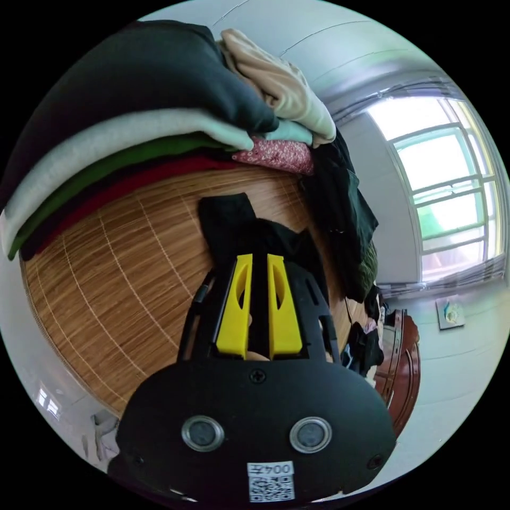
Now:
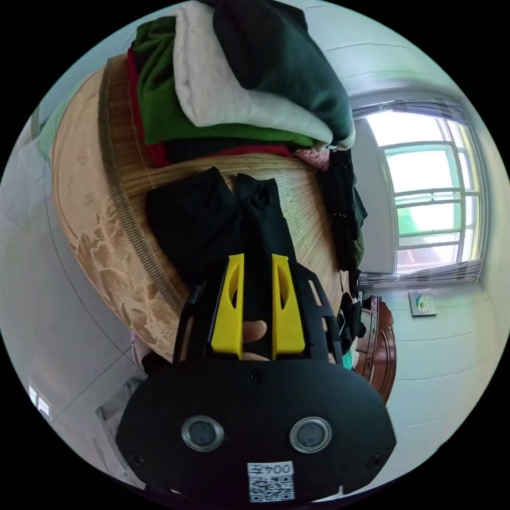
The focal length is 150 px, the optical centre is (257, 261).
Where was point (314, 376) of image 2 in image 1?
on the gripper
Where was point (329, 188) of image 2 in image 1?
[317, 197]
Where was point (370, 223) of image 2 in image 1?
[389, 228]
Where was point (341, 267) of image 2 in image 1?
[346, 294]
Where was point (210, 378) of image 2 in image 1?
on the gripper
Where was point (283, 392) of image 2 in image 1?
on the gripper
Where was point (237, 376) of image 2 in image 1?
on the gripper
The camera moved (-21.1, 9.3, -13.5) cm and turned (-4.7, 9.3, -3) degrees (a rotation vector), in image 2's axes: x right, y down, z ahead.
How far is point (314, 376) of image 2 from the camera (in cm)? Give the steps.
Match in image 1: it moves with the camera, so can't triangulate
Depth ≈ 4.5 cm
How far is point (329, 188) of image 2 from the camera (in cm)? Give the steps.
Match in image 1: (317, 197)
Lens distortion: too large to triangulate
Depth ≈ 68.2 cm
